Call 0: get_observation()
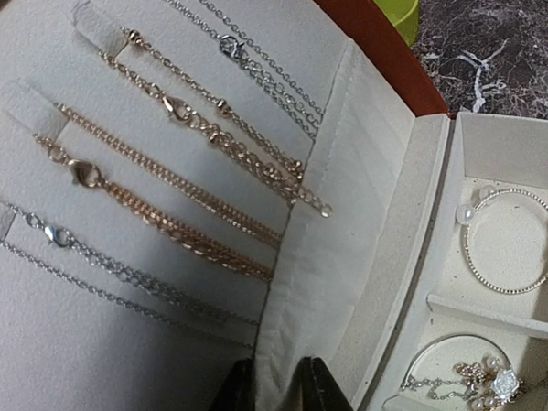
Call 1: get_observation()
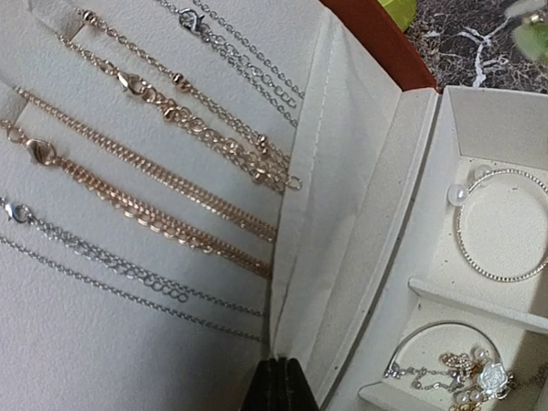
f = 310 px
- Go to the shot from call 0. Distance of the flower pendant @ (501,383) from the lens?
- 10.6 cm
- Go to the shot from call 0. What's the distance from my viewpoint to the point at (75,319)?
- 6.8 cm
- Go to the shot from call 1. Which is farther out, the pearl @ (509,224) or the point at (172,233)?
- the pearl @ (509,224)
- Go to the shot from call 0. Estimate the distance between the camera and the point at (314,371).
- 8.2 cm
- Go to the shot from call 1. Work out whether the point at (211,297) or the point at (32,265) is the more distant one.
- the point at (211,297)
